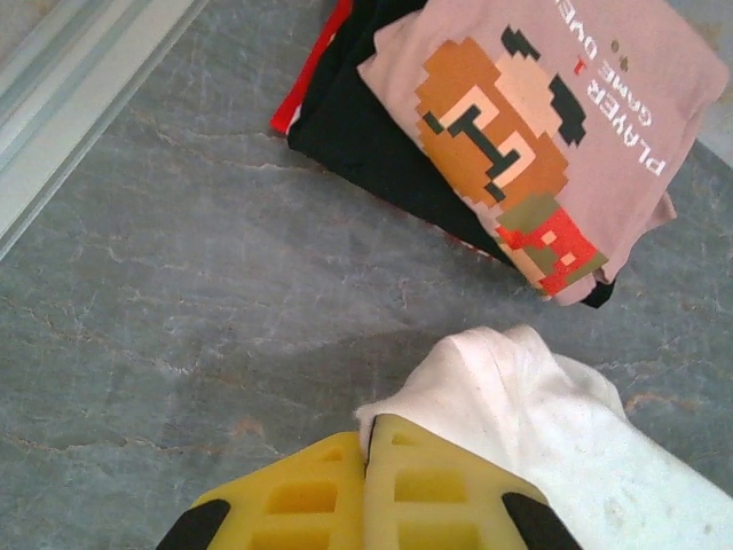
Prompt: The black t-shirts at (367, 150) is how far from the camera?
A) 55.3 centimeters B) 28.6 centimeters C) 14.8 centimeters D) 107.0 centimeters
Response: B)

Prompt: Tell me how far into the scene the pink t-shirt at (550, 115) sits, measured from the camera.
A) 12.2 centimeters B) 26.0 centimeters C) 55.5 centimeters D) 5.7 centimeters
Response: B)

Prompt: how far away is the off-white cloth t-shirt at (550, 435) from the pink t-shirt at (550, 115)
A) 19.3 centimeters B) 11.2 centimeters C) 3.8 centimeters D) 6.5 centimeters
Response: A)

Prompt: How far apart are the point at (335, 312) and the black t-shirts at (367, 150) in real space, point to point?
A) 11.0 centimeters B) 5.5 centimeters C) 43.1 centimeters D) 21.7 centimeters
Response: A)

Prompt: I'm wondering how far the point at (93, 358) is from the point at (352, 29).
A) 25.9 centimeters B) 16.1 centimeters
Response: A)

